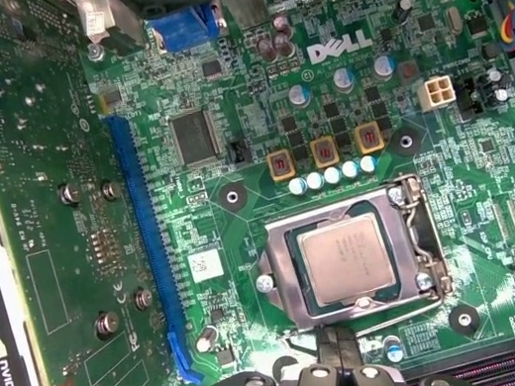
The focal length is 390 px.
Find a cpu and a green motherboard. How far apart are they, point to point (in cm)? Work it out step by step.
Cpu: pixel (346, 261), depth ≈ 15.5 cm
Green motherboard: pixel (453, 193), depth ≈ 15.8 cm
Offset in the image plane ≈ 5.1 cm
Depth offset = 15.8 − 15.5 = 0.3 cm
Total distance = √(offset in the image plane² + depth offset²) = √(5.1² + 0.3²) = 5.1 cm
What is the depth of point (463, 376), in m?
0.151
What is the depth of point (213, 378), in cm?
16.2
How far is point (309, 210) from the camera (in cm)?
15.8
